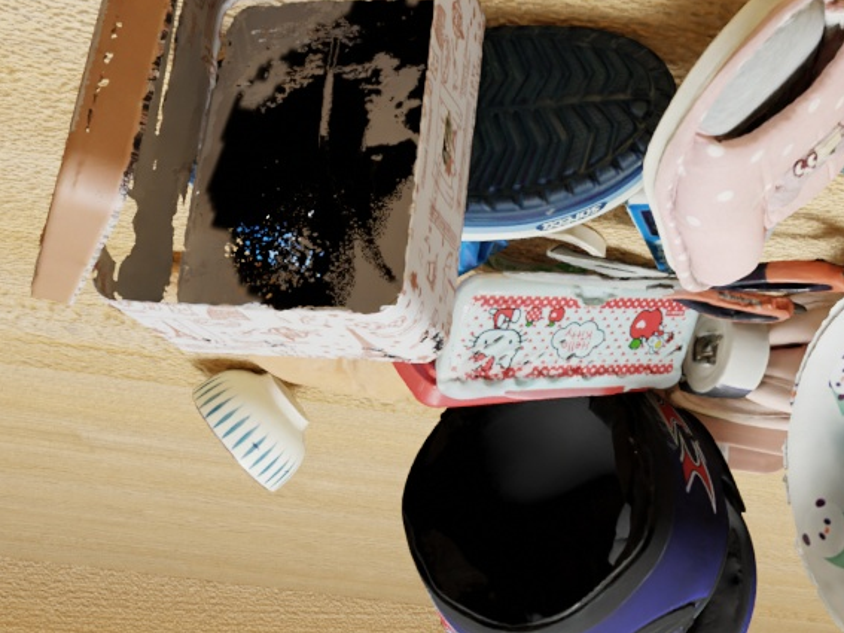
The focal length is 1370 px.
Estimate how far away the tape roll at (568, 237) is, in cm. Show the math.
Opposite edges: (479, 267), (607, 252)
Real size across the line of sight ≈ 8.2 cm
Size in pixels = √((607 − 479)² + (267 − 252)²) = 129 px
Distance = focal length × real size ÷ size in pixels = 1370 × 8.2 ÷ 129 = 87.1 cm
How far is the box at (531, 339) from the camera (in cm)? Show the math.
Opposite edges: (399, 364), (690, 342)
Real size across the line of sight ≈ 18.9 cm
Size in pixels = √((690 − 399)² + (364 − 342)²) = 292 px
Distance = focal length × real size ÷ size in pixels = 1370 × 18.9 ÷ 292 = 88.7 cm
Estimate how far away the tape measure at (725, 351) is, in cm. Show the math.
Opposite edges: (684, 357), (769, 357)
Real size across the line of sight ≈ 5.8 cm
Size in pixels = 769 − 684 = 85 px
Distance = focal length × real size ÷ size in pixels = 1370 × 5.8 ÷ 85 = 93.5 cm
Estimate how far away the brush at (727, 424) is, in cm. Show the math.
Opposite edges: (665, 396), (788, 416)
Real size across the line of sight ≈ 10.6 cm
Size in pixels = √((788 − 665)² + (416 − 396)²) = 125 px
Distance = focal length × real size ÷ size in pixels = 1370 × 10.6 ÷ 125 = 116.2 cm
